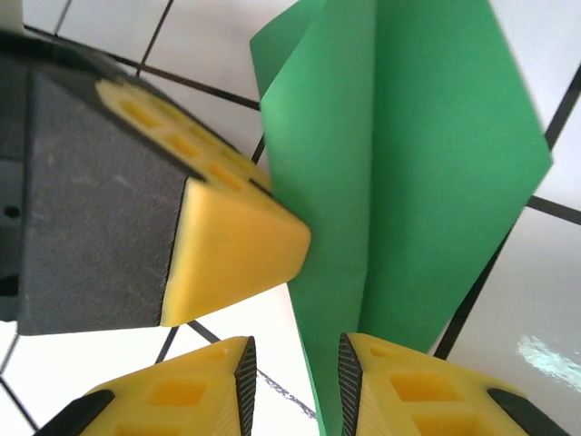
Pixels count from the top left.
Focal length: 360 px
- How far is pixel (261, 377) to pixel (286, 361) in m?
- 0.013 metres
- Is pixel (327, 394) more remote from the camera than pixel (199, 261)?
A) Yes
B) No
- A
- How far away does pixel (25, 177) sit from the point where this was shot?
A) 0.033 metres
B) 0.016 metres
C) 0.068 metres
- C
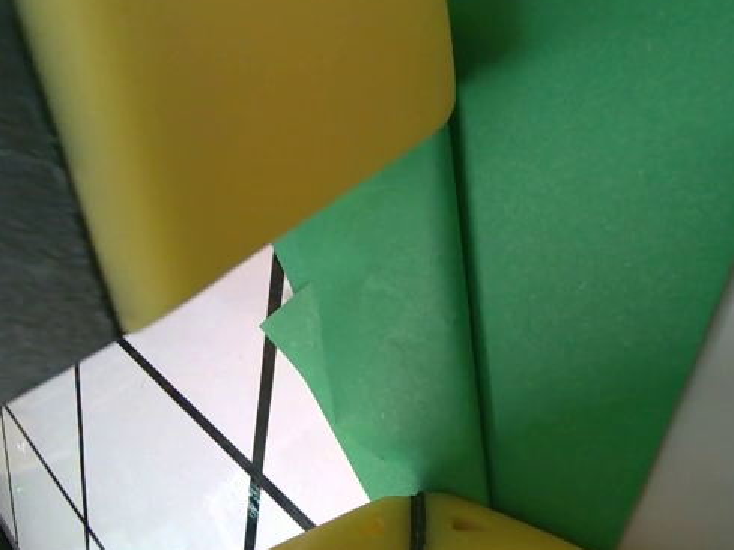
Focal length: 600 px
- How far is pixel (522, 161) to pixel (247, 495)?
A) 0.144 metres
B) 0.102 metres
C) 0.203 metres
- B
- Is pixel (636, 135) more remote from the camera than pixel (241, 311)?
A) No
B) Yes
- A
- How far away does pixel (468, 388) sit from the point where this was shot?
A) 0.044 metres
B) 0.081 metres
- B
